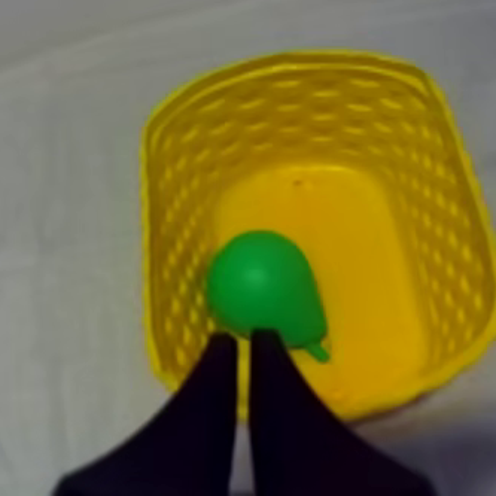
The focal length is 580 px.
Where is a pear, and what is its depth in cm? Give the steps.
Pixel: (262, 286)
Edge pixels: (207, 268), (323, 304)
Size in pixels = √((323 - 207)² + (304 - 268)²) = 121 px
True size ≈ 7.1 cm
Distance = focal length × true size / size in pixels = 580 × 7.1 / 121 = 34.0 cm
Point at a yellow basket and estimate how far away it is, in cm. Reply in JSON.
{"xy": [315, 61], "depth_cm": 35.3}
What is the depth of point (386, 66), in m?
0.35
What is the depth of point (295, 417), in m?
0.08
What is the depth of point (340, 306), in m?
0.38
